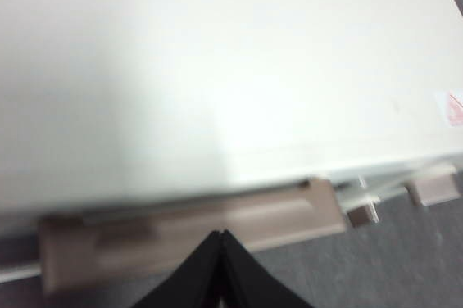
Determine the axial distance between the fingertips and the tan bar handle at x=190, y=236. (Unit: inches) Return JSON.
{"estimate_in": 1.3}

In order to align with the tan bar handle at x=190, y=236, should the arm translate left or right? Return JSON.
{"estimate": "left"}

